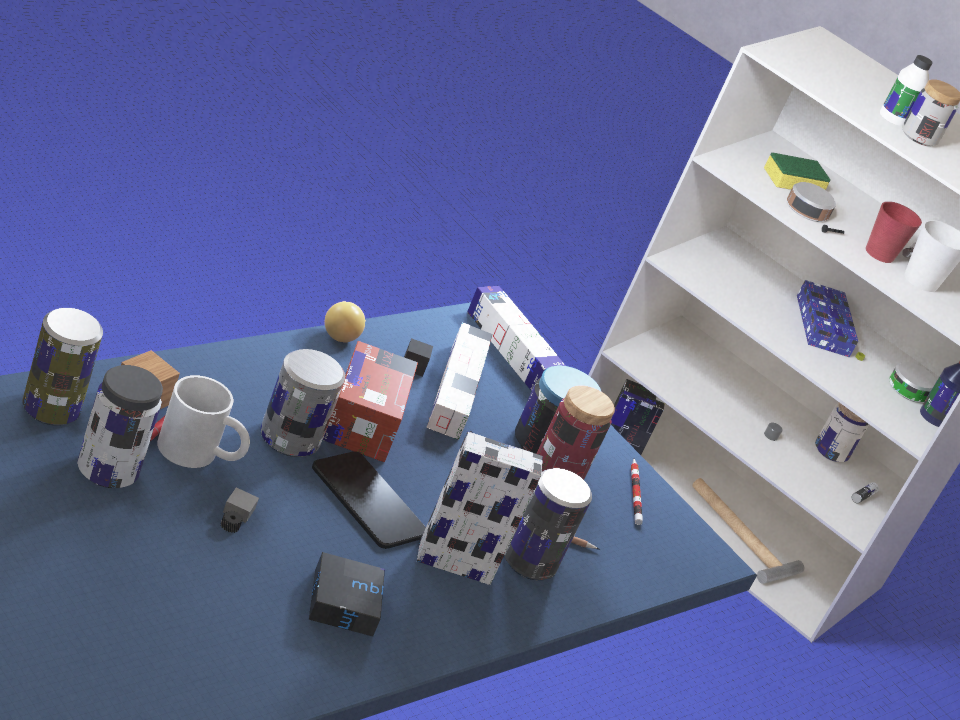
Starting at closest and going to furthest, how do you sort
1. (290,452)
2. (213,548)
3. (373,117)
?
(213,548) < (290,452) < (373,117)

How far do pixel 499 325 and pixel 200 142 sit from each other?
1.936 m

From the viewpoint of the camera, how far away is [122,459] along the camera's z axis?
6.605ft

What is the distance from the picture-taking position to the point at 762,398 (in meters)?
3.748

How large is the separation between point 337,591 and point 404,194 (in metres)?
2.500

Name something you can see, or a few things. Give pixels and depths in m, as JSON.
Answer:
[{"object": "can", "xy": [62, 366], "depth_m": 2.041}, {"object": "cube", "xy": [419, 355], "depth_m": 2.398}]

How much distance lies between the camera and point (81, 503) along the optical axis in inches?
79.01

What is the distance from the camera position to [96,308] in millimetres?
3638

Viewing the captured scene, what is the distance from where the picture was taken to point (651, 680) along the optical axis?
130.53 inches

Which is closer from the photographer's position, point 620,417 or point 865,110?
point 865,110

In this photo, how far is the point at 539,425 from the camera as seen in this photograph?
2328mm

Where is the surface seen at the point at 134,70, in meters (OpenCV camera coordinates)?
(-0.822, -0.689, 4.444)

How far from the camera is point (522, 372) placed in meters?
2.485

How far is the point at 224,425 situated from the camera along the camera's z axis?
2.107m

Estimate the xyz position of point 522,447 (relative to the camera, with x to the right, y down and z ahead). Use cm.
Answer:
(5.4, 11.1, 236.0)

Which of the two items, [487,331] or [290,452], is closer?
[290,452]

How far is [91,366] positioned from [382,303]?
1.949 metres

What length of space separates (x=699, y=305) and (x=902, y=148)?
2.523 ft
